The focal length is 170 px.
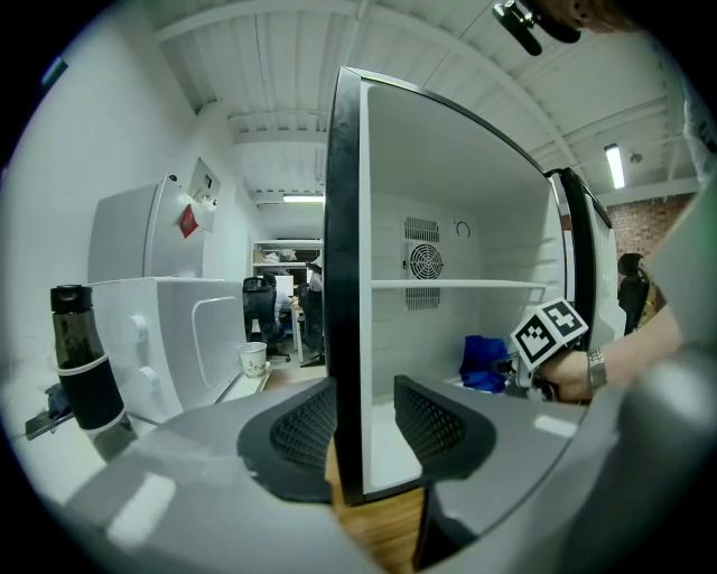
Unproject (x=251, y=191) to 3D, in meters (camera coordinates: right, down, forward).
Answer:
(-2.260, -2.003, 2.697)

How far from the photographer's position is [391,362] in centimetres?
34.2

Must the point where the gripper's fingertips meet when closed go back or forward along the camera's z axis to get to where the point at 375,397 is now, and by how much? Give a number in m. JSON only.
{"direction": "forward", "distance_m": 0.177}

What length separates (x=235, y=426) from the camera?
42 mm

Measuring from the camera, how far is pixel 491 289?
0.360 metres

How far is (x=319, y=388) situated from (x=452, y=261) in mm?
386

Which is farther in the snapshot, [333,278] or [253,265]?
[253,265]

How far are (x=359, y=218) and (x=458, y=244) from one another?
0.364 meters

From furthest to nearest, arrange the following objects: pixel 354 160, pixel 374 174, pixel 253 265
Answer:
1. pixel 253 265
2. pixel 374 174
3. pixel 354 160

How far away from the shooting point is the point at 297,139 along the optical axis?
156.3 cm

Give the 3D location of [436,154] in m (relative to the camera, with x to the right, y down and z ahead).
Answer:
(0.103, -0.201, 0.195)

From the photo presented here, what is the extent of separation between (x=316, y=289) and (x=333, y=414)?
1413mm

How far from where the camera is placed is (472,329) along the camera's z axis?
393 mm

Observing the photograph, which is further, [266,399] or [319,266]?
[319,266]

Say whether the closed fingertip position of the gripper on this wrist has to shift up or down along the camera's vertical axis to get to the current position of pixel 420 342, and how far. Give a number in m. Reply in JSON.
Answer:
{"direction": "down", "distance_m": 0.060}

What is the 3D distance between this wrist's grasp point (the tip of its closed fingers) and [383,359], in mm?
245

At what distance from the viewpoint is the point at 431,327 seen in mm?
366

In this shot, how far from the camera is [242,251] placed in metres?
2.490

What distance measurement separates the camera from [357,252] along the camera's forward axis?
10.2 centimetres

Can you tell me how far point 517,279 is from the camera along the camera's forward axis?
0.294m

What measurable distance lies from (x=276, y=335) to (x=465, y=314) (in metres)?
2.140

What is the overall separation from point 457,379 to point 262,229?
4.251 m

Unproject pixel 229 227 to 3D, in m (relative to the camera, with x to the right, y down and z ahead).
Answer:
(-1.745, -0.832, 1.746)

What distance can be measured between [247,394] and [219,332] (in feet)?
0.498

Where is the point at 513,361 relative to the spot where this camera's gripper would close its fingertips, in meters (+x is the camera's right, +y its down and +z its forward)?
(0.248, 0.067, 0.115)

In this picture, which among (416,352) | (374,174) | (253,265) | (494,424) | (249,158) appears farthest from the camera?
(253,265)

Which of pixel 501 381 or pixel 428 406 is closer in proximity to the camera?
pixel 428 406
